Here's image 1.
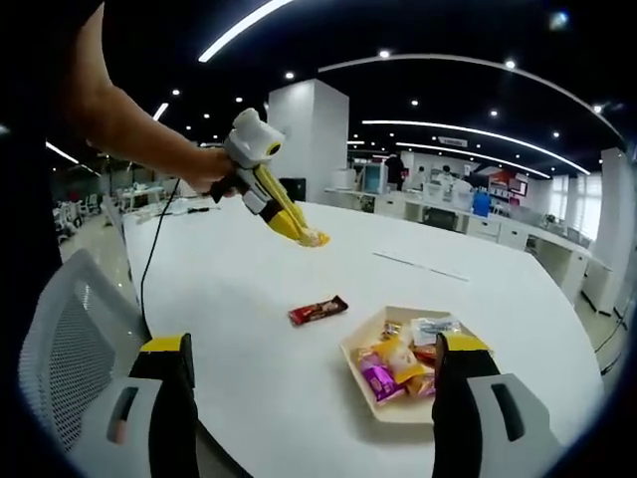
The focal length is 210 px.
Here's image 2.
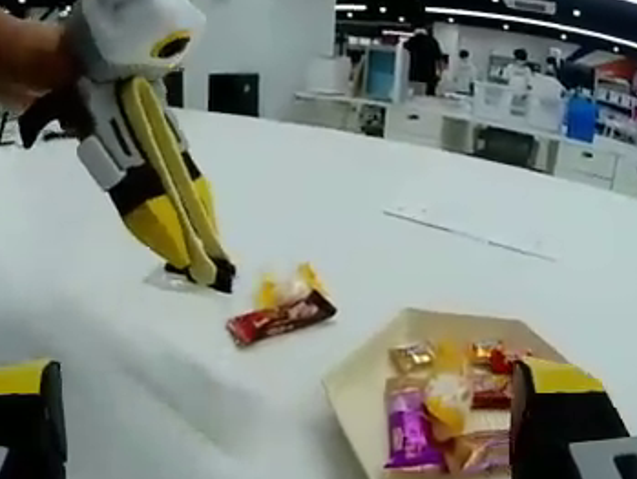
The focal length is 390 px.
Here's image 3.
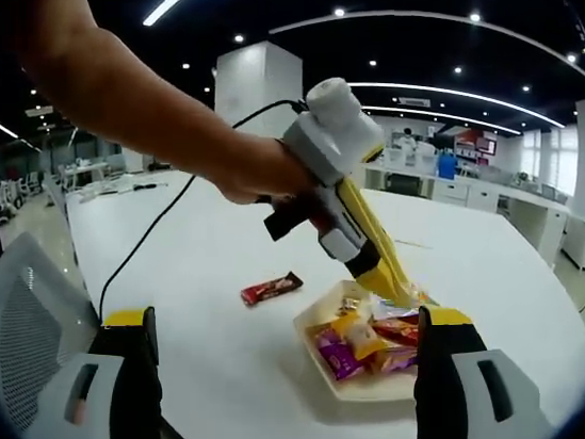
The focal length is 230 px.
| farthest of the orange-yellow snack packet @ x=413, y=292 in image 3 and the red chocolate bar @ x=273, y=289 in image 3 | The red chocolate bar. |
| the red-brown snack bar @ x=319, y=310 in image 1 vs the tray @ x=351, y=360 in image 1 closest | The tray. |
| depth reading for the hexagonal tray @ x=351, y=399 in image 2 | 25.8 centimeters. |
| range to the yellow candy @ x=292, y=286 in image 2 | 37.9 centimeters. |
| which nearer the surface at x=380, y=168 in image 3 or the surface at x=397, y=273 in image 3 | The surface at x=397, y=273 in image 3. |
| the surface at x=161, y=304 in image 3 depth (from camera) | 28.4 centimeters. |
